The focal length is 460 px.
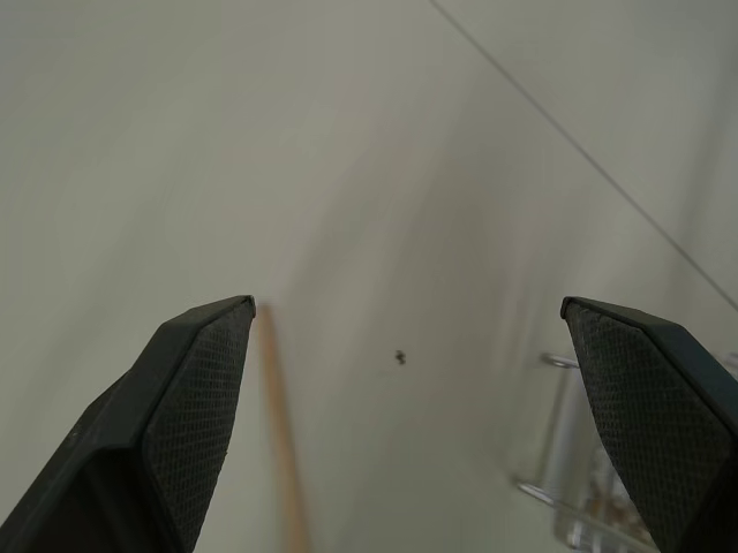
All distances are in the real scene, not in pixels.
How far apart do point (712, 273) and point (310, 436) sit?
0.23 meters

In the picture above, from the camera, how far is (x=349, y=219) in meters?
0.18

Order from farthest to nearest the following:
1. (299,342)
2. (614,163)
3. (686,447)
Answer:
(614,163) > (299,342) > (686,447)

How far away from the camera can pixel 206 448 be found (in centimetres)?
7.4

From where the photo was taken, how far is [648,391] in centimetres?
7.2

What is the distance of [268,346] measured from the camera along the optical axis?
16.3 centimetres

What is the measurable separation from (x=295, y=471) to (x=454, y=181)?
0.433 ft

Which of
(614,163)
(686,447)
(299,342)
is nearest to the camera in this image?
(686,447)

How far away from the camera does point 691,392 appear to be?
0.206 feet

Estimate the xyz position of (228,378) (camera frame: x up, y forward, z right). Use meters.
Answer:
(-0.019, 0.086, -0.026)

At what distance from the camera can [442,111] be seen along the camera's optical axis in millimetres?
200

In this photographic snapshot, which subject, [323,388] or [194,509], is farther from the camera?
[323,388]

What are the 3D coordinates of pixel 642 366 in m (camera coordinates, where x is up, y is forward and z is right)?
(-0.015, 0.074, 0.045)

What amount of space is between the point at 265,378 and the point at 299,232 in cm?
5.5

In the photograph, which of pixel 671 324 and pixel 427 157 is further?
pixel 427 157

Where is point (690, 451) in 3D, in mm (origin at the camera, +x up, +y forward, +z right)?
(-24, 62, 45)

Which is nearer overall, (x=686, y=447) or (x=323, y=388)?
(x=686, y=447)

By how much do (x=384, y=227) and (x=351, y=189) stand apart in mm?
20

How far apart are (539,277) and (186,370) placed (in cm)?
17.2

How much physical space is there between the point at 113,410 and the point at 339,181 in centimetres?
13.3

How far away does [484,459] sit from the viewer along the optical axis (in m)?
0.18

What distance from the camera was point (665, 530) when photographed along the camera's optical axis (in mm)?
67

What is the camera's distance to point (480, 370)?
0.19 meters
